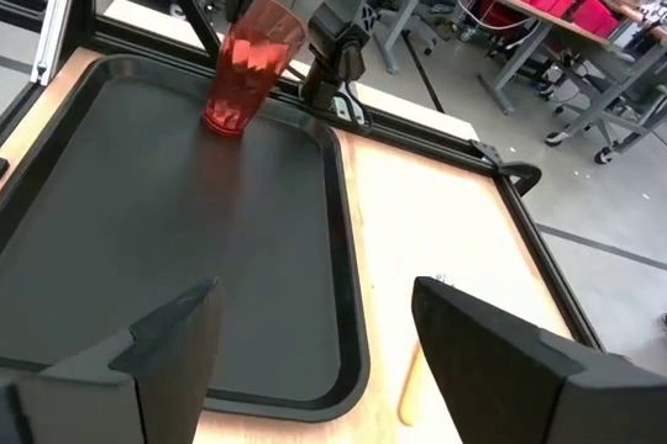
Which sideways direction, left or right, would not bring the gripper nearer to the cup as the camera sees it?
right
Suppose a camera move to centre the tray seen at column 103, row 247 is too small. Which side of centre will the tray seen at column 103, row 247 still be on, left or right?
left
